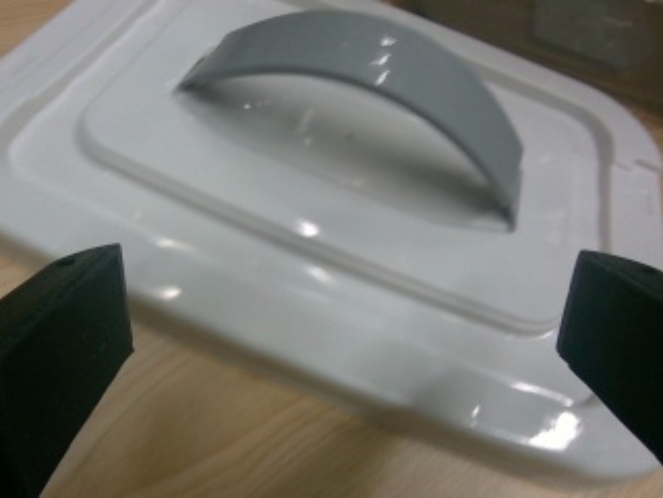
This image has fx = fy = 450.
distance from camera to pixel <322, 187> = 15.9 cm
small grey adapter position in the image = not in frame
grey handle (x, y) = <382, 86>
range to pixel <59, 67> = 15.7 cm
